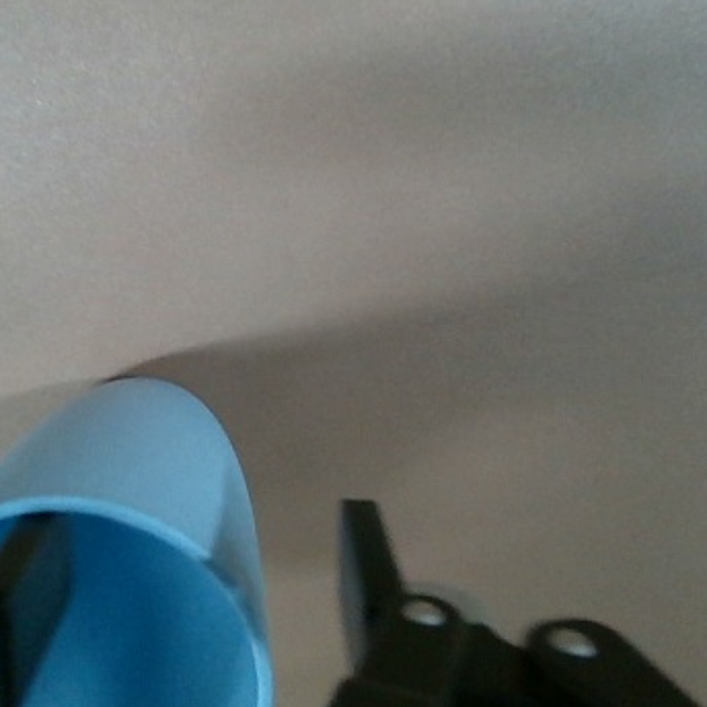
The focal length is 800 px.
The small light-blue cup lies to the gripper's left.
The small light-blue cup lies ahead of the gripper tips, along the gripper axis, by three centimetres.
